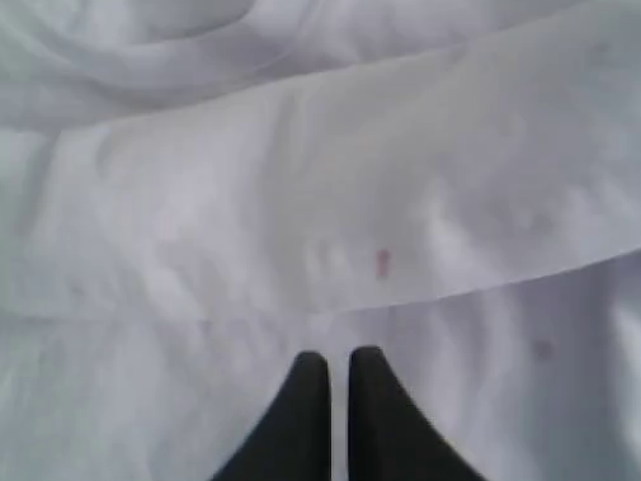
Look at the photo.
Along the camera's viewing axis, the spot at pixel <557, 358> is 7.4 inches out.
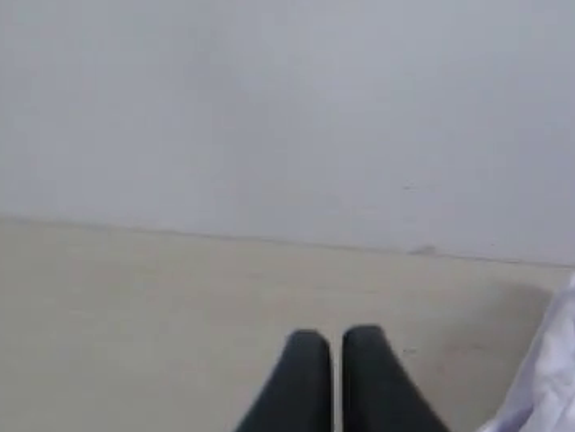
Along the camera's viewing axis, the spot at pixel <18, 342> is 27.1 inches out.
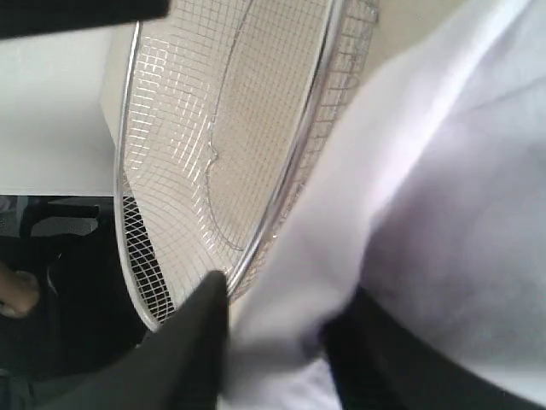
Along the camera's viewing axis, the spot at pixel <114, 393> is 2.5 inches out.
